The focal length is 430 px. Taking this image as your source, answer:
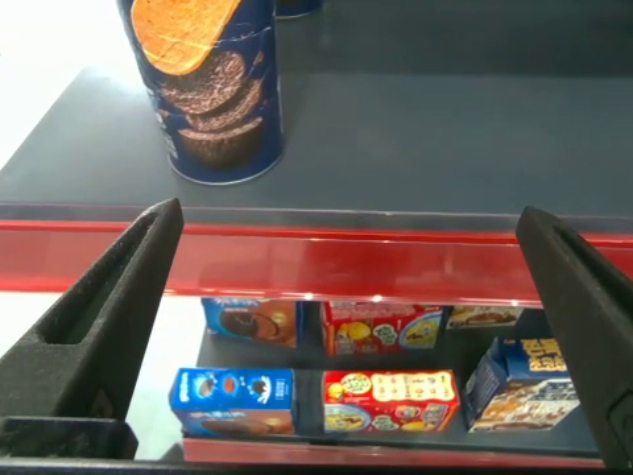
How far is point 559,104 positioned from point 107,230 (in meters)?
0.280

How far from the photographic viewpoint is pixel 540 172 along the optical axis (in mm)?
232

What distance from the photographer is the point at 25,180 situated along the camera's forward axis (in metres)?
0.238

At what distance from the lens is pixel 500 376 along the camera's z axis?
0.425 meters

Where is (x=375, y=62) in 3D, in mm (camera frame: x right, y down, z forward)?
(43, -127, 314)

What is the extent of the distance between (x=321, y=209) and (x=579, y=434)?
48.3 centimetres

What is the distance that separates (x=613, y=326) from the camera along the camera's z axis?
0.086 meters

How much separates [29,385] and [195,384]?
1.428ft

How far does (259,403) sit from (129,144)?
31.6cm

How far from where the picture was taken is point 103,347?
8.3cm

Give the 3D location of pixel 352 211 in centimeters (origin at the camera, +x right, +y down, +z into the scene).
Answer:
(1.8, -1.3, 21.4)

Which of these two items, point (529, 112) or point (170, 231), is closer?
point (170, 231)

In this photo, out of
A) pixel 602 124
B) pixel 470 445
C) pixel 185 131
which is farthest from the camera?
pixel 470 445

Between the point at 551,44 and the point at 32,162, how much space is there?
370mm

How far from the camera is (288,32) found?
0.354 metres

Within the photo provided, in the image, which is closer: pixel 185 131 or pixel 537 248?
pixel 537 248

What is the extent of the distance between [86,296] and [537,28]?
39.1 centimetres

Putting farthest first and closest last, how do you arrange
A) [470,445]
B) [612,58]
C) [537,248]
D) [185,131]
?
[470,445] > [612,58] > [185,131] > [537,248]

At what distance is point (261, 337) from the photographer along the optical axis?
59.2 centimetres

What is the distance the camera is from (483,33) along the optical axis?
345mm

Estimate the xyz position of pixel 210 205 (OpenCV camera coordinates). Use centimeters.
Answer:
(-5.4, -1.6, 21.9)

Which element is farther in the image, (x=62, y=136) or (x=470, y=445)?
(x=470, y=445)

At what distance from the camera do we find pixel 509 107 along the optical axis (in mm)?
273
